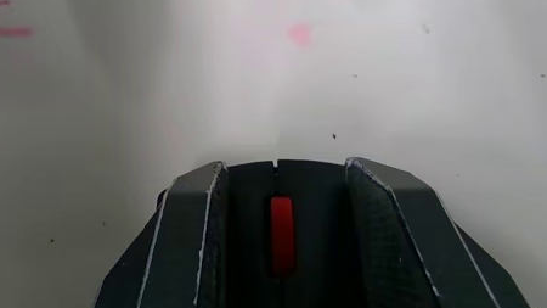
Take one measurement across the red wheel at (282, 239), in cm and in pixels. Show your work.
Real size ≈ 1.5 cm
Opposite edges: (280, 196), (284, 275)
Size in pixels = sqrt((284 - 280)^2 + (275 - 196)^2) = 79 px
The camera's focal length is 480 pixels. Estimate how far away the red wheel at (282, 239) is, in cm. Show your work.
Depth = focal length * real size / size in pixels = 480 * 1.5 / 79 = 9.1 cm
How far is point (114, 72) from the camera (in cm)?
12.6
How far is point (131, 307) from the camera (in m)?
0.060
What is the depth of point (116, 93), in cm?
12.4
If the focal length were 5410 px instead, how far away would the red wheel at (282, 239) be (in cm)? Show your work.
Depth = focal length * real size / size in pixels = 5410 * 1.5 / 79 = 102.7 cm
